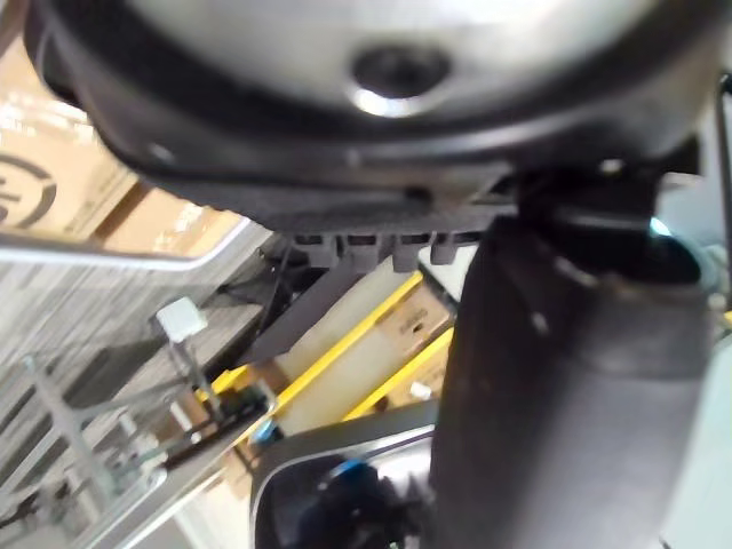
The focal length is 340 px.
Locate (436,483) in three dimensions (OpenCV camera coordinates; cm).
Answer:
(1.2, 3.9, 7.0)

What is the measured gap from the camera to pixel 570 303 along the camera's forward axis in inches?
1.63

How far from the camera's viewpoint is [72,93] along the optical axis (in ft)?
0.276

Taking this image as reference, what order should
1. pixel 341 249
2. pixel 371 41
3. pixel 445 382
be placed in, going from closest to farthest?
1. pixel 371 41
2. pixel 445 382
3. pixel 341 249

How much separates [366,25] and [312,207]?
0.096ft

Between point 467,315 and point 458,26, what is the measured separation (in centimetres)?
4.0

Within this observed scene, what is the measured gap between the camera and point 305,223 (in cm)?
7.2

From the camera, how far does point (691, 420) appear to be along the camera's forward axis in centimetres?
4.2

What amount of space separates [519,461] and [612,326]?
23mm

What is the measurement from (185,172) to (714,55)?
6.8 centimetres

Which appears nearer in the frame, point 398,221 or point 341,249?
point 398,221

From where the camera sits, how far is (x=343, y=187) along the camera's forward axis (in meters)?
0.050

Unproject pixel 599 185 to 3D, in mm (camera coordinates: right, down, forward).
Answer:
(31, -15, 49)

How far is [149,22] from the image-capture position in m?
0.038

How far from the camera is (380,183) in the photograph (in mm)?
49

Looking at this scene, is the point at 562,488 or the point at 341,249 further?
the point at 341,249

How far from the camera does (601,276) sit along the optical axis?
0.130 feet

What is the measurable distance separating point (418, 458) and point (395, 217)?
6.27 inches

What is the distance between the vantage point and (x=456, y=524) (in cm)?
6.4

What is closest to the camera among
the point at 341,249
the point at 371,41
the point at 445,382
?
the point at 371,41

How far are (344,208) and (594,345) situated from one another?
0.043 meters

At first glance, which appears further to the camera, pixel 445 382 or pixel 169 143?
pixel 445 382

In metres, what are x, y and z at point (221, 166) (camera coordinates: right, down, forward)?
(-0.022, -0.018, 0.047)
